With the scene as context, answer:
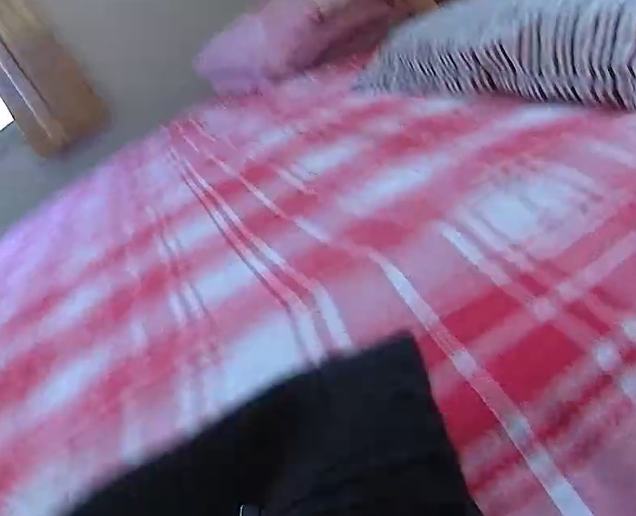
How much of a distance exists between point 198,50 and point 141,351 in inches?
85.74

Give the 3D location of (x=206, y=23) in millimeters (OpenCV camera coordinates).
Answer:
(-486, -1164, 2165)

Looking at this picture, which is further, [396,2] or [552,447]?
[396,2]

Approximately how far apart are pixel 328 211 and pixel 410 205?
97 millimetres

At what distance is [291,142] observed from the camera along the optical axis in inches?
26.53

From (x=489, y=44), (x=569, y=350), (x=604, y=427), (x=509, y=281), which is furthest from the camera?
(x=489, y=44)

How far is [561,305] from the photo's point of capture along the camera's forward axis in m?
0.183

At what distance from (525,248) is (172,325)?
26.8 cm

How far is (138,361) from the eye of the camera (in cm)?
34.9

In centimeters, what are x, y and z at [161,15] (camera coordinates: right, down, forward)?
(-68.3, -120.4, 208.5)

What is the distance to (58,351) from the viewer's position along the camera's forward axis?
453 millimetres

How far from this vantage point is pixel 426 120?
54.1 centimetres

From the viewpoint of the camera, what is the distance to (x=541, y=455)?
13.4cm

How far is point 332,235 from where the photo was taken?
38.0cm

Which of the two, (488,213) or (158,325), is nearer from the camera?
(488,213)

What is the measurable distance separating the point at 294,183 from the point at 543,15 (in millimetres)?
340

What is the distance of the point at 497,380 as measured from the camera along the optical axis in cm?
16.6

